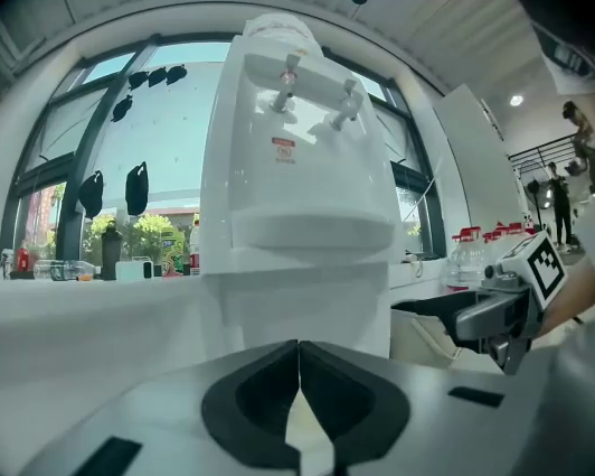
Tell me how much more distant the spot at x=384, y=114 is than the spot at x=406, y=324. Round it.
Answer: 0.87 m
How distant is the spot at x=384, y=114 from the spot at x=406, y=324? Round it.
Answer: 1.75 m
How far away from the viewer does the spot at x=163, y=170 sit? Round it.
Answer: 0.74 m
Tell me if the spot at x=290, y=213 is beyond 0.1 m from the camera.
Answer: yes
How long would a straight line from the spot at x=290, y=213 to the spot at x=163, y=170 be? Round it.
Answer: 0.98 m
